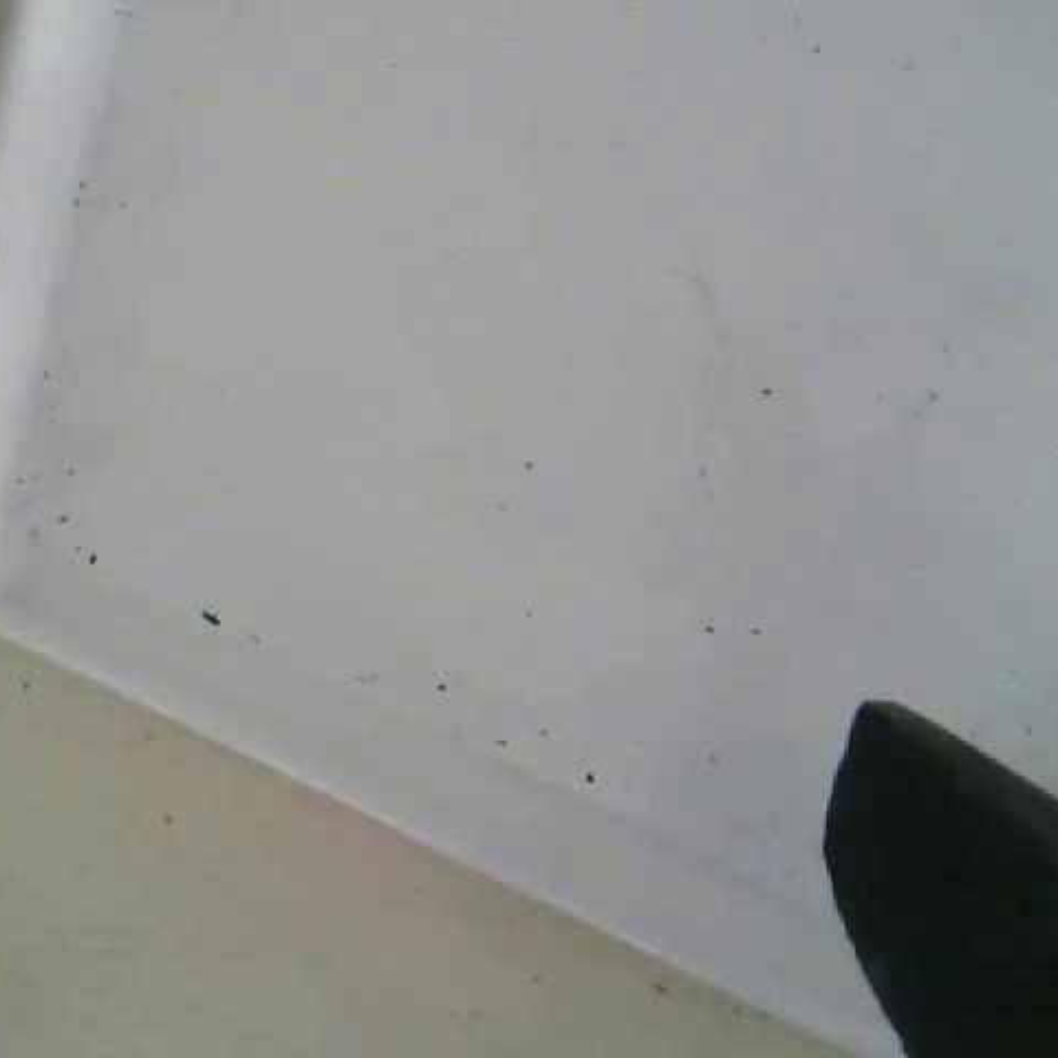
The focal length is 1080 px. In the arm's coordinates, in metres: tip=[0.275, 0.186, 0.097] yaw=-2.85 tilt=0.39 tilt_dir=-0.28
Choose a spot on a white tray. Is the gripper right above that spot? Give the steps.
White tray: pixel (481, 351)
Spot straight below the gripper: (546, 581)
Gap right in the image ≈ -0.015 m
Gap up in the image ≈ 0.044 m
Image right, in the arm's axes = (cos(yaw), sin(yaw)) = (cos(-2.85), sin(-2.85)) = (-0.958, -0.287)
Image up, in the arm's axes = (-sin(yaw), cos(yaw)) = (0.287, -0.958)
Move = gap right × image right + gap up × image up = -0.015 × (-0.958, -0.287) + 0.044 × (0.287, -0.958) = (0.027, -0.038) m
Target = tip + move = (0.275, 0.186) + (0.027, -0.038) = (0.302, 0.148) m
Distance to move = √(0.027² + (-0.038)²) = 0.047 m
Lined up (within 0.02 m)? 0.047 ≥ 0.02, so no
